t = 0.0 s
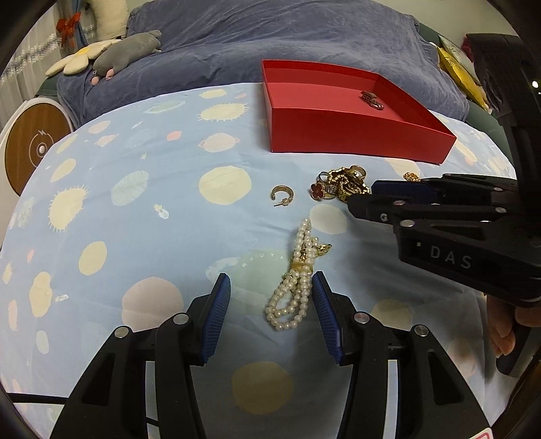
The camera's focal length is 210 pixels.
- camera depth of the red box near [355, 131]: 0.179 m
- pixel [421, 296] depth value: 0.118 m
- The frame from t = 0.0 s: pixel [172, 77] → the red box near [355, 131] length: 0.819 m
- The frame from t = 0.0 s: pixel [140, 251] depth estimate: 0.134 m
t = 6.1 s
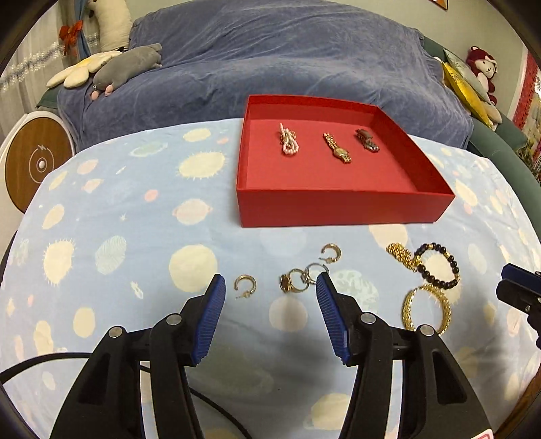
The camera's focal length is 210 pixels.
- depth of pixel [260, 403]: 0.107 m
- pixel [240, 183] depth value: 0.179 m
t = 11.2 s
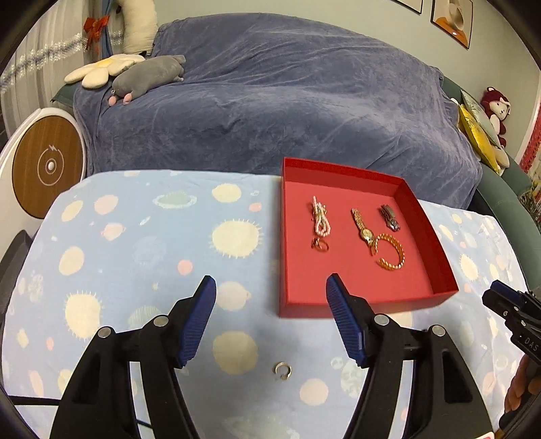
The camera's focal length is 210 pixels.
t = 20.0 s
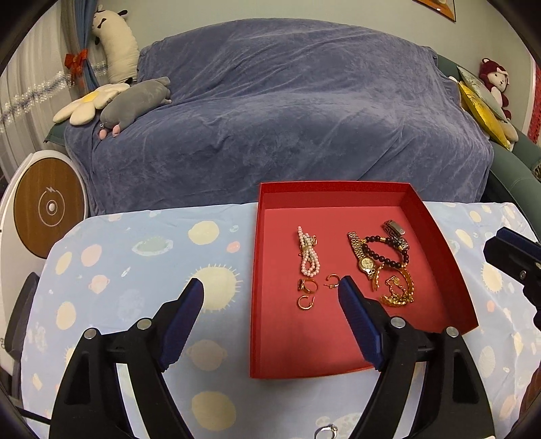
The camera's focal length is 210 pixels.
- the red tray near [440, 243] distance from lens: 0.210 m
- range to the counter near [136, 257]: 0.268 m
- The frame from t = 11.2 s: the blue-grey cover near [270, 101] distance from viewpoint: 0.704 m
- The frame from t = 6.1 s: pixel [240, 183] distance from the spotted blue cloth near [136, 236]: 0.125 m
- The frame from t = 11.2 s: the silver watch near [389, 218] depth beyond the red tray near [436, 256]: 0.074 m
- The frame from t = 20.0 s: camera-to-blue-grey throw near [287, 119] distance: 0.656 m
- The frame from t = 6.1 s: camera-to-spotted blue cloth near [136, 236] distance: 0.187 m
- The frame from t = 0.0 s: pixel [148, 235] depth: 0.142 m
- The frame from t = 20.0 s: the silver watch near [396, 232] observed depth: 0.258 m
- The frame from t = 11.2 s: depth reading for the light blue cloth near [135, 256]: 0.232 m
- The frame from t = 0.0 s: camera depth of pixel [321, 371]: 0.095 m
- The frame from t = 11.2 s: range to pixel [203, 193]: 0.323 m
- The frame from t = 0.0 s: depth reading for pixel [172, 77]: 0.607 m
